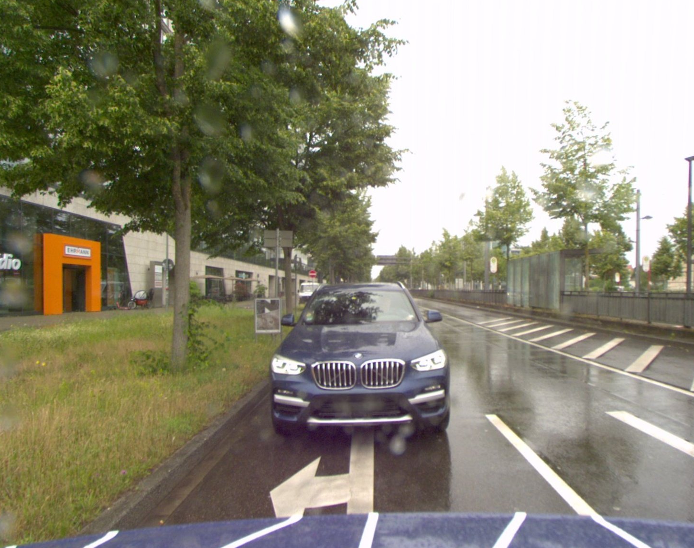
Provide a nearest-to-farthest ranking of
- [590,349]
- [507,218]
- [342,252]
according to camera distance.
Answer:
[590,349] < [507,218] < [342,252]

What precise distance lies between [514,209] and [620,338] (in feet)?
45.2

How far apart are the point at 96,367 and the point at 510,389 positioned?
7305 mm

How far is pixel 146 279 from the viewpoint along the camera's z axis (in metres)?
32.2

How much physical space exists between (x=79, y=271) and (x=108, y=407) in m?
23.9

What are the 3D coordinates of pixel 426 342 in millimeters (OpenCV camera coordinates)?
(964, 823, 5073)

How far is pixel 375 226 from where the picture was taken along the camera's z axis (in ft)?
123

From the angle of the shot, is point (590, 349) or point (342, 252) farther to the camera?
point (342, 252)

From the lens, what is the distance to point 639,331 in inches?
479

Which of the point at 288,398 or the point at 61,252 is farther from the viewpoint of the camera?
the point at 61,252

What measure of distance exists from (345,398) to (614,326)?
13.2 meters

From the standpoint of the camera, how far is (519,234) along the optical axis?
84.8ft

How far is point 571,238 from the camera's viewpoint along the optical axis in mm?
64012

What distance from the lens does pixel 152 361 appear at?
750cm

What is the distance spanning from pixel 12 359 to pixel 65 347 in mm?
1259

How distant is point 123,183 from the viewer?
7465mm

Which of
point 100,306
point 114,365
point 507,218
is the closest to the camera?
point 114,365

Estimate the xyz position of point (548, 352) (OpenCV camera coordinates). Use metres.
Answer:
(5.09, 1.98, 10.47)

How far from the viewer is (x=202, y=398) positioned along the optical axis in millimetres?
5955

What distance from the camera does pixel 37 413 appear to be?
16.7 ft

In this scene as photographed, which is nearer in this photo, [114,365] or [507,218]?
[114,365]

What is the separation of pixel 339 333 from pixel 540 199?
13.2 m

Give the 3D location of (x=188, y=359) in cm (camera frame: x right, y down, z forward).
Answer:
(-252, 138, 714)
